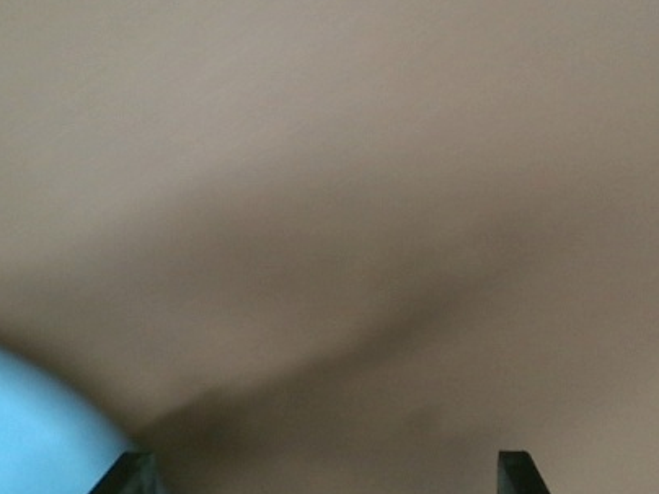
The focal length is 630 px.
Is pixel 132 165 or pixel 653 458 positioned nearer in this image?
pixel 132 165

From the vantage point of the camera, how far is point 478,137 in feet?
0.684

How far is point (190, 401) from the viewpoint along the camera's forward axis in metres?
0.209

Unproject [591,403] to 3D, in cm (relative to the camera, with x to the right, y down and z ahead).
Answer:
(9.5, 5.7, 22.6)

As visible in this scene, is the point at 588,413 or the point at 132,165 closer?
the point at 132,165

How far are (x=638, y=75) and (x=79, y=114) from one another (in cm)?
18.5

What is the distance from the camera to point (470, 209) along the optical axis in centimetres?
21.1

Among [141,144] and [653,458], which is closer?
[141,144]

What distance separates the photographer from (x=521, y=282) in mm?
217

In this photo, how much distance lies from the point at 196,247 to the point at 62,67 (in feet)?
0.219

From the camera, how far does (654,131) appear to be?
21.5cm

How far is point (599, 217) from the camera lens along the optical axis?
217 millimetres

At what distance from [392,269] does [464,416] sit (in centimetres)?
5.9

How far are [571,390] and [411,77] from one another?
0.409 feet

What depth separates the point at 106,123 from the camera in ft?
0.643

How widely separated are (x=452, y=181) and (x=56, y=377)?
0.463ft

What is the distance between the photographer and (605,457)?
0.752 feet

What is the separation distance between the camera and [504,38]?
8.06 inches

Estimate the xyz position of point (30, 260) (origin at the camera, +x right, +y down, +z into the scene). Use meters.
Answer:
(-0.091, 0.004, 0.198)

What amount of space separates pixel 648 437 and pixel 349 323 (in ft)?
0.402

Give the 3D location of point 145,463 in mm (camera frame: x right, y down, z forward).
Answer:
(-42, 50, 150)
